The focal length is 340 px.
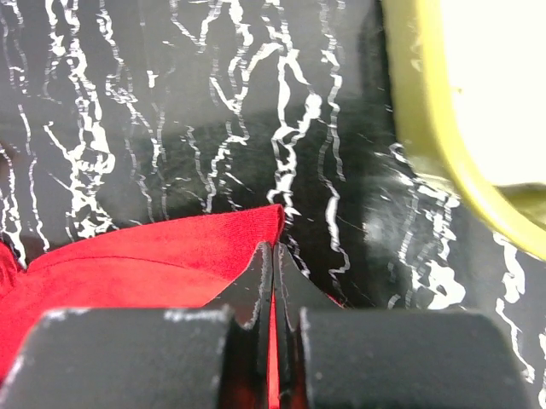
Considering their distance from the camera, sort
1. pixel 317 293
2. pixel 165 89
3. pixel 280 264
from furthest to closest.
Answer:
1. pixel 165 89
2. pixel 280 264
3. pixel 317 293

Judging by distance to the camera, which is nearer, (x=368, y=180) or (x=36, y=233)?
(x=368, y=180)

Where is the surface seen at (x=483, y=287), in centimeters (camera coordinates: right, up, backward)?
(17.5, -6.7, -28.0)

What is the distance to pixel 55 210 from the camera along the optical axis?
0.36 metres

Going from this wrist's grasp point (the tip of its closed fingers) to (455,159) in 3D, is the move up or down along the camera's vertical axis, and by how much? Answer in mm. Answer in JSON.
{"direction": "up", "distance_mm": 37}

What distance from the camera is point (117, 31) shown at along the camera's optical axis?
0.32m

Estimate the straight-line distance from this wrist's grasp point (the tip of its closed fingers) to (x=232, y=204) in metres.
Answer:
0.17

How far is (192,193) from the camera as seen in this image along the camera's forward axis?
0.33 m

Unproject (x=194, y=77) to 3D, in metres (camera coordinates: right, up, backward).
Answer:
(-0.077, 0.123, -0.313)

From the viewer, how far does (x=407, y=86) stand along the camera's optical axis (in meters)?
0.22

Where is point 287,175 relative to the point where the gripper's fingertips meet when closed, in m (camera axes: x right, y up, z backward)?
(0.012, 0.049, -0.156)

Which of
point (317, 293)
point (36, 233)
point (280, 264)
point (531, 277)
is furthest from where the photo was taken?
point (36, 233)

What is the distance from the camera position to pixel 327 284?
12.10 inches

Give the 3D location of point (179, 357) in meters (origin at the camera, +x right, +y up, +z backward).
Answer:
(-0.009, -0.014, -0.031)

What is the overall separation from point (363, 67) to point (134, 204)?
0.25 meters

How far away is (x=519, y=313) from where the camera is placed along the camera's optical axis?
277mm

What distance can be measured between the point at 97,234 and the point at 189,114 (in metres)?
0.16

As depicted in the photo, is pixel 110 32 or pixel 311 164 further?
pixel 110 32

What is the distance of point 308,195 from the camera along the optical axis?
0.994ft

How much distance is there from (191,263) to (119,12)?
0.832 ft

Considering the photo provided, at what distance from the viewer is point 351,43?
28.2 cm

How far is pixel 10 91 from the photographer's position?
356 mm

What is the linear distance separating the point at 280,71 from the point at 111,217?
0.23 metres

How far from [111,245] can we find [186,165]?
0.11 meters

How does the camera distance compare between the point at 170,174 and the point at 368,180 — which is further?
the point at 170,174

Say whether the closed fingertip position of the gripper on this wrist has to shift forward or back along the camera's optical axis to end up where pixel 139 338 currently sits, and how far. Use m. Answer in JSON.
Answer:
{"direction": "back", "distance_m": 0.117}

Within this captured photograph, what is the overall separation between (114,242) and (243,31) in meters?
0.24
